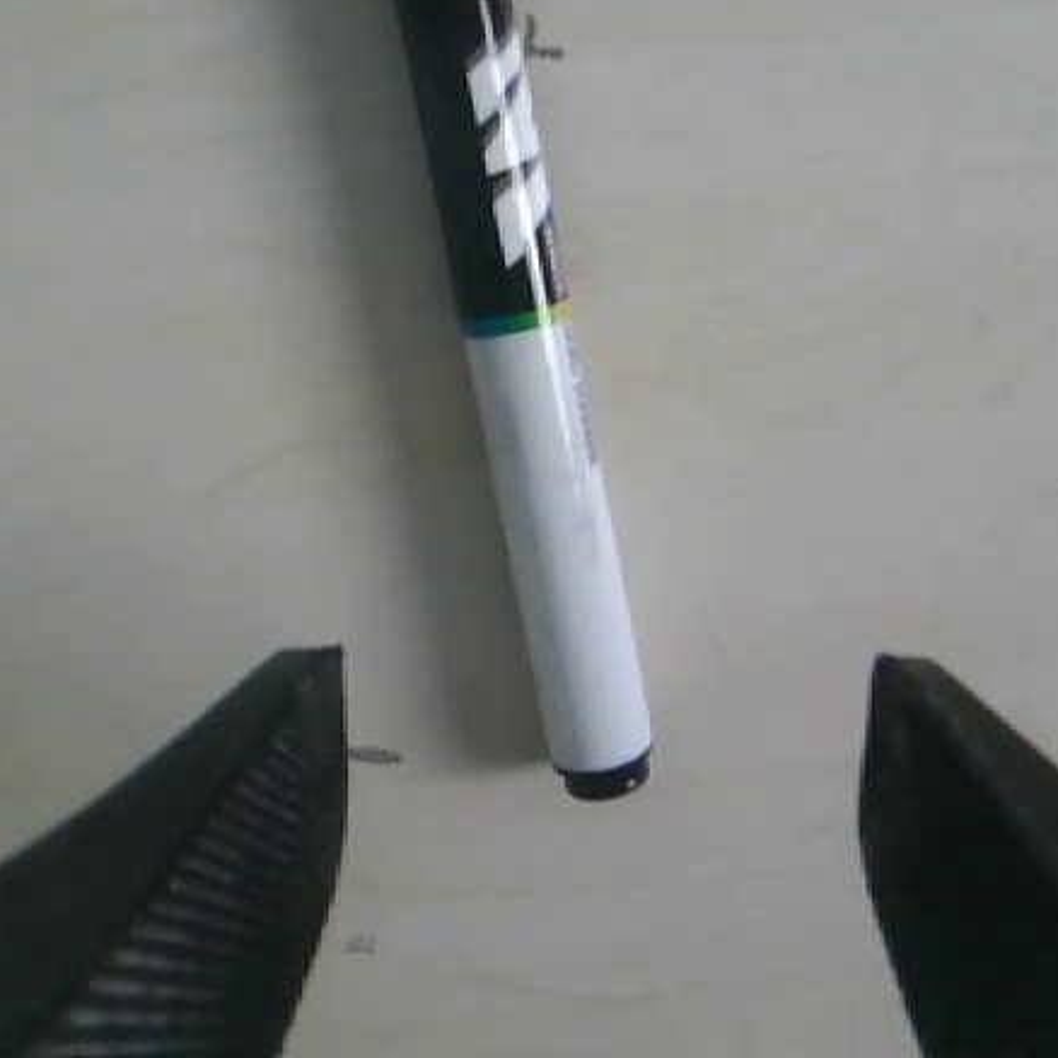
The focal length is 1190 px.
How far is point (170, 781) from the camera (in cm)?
8.8
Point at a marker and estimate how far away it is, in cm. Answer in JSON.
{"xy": [462, 32], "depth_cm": 14.4}
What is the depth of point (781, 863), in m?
0.189
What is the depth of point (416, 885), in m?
0.183
